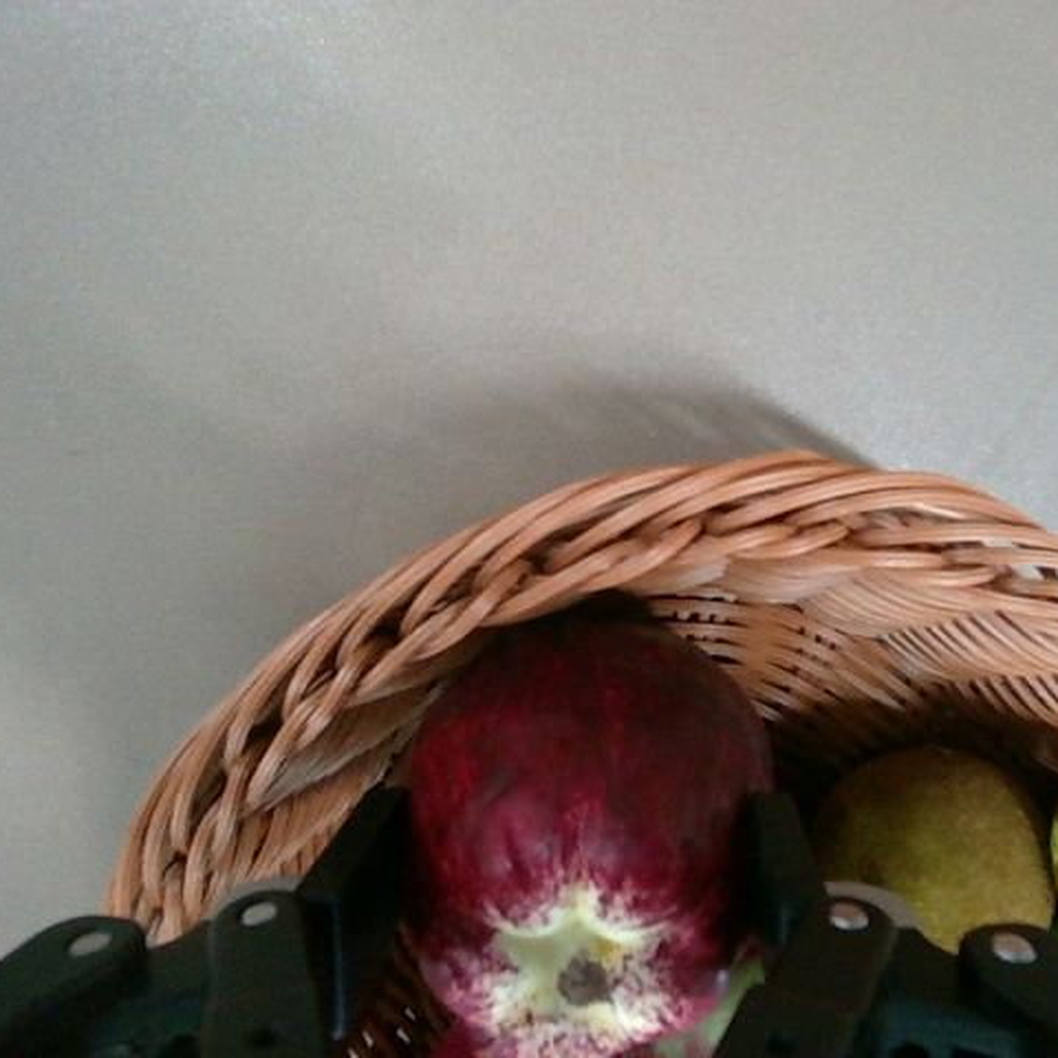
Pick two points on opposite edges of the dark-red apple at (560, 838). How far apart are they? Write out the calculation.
Actual span ≈ 5.1 cm
Edges: (413, 838), (737, 838)
Span in pixels = 737 - 413 = 324 px
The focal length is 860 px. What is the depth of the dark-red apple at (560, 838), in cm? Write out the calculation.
Distance = focal length × actual span / span in pixels = 860 × 5.1 / 324 = 13.5 cm
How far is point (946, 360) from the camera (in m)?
0.204
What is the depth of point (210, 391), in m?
0.189
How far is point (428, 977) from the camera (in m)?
0.129
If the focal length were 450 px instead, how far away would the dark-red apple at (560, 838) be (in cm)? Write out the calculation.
Distance = focal length × actual span / span in pixels = 450 × 5.1 / 324 = 7.1 cm
